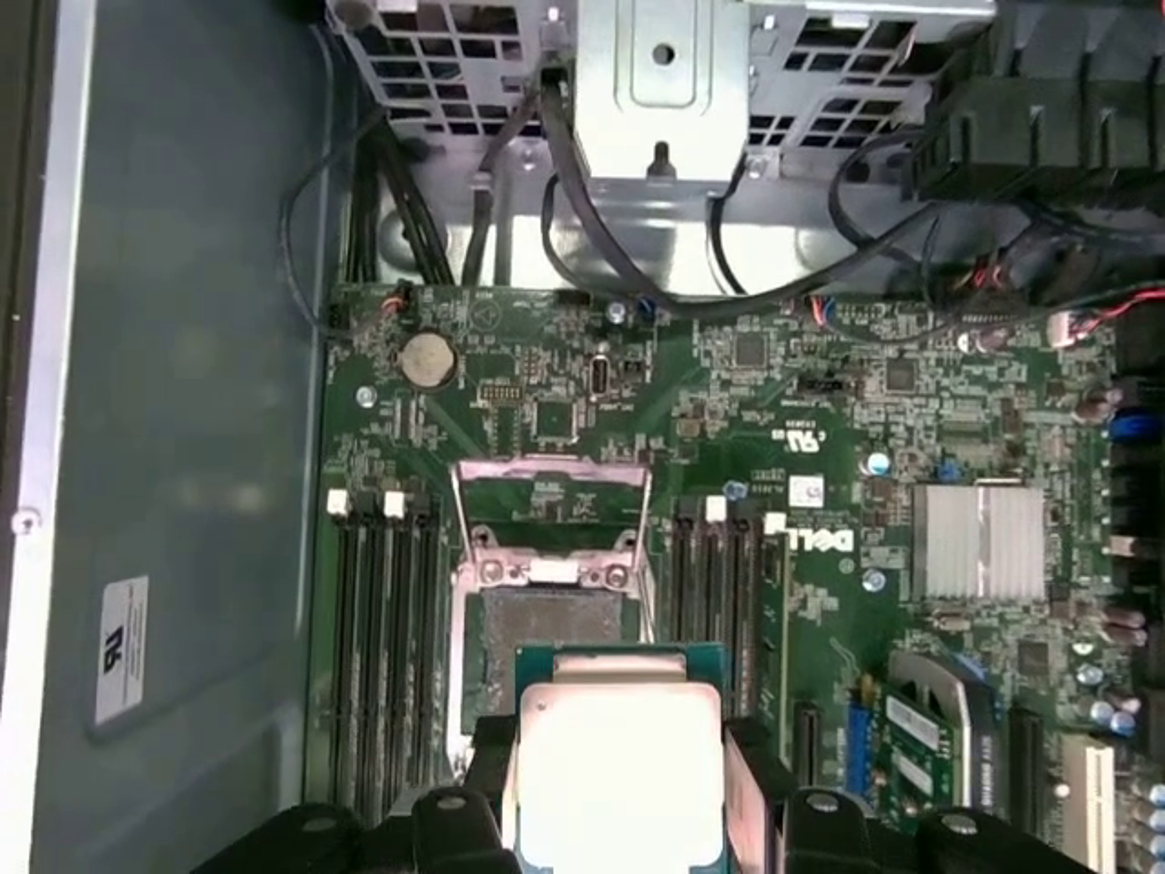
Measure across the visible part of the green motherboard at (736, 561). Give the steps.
True span ≈ 30.1 cm
Edges: (316, 552), (1110, 570)
Span in pixels = √((1110 − 316)² + (570 − 552)²) = 794 px
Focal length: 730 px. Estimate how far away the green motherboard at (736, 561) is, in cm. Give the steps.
Distance = focal length × true span / span in pixels = 730 × 30.1 / 794 = 27.7 cm
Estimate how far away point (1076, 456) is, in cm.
27.4
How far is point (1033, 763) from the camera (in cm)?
26.1
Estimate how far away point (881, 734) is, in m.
0.24
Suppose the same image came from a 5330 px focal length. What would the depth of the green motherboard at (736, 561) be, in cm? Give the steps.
Distance = focal length × true span / span in pixels = 5330 × 30.1 / 794 = 202.1 cm
